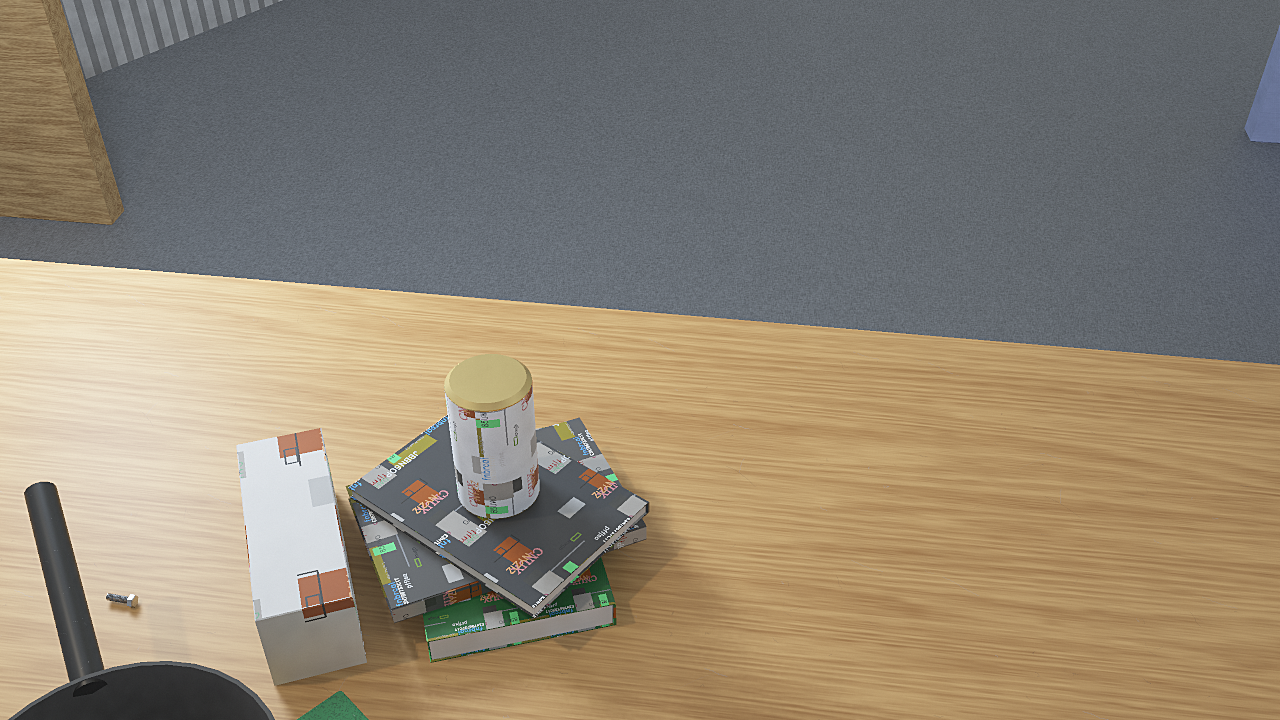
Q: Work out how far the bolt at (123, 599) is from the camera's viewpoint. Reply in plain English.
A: 98.6 cm.
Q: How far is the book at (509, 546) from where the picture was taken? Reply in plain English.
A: It's roughly 96.6 cm from the lens.
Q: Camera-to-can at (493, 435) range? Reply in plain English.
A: It's about 92.7 cm away.
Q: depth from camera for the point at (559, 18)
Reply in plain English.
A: It's 402.7 cm away.
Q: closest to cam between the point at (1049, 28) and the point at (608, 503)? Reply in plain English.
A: Should be the point at (608, 503).
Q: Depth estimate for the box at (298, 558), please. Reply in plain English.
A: It's roughly 92.7 cm from the lens.
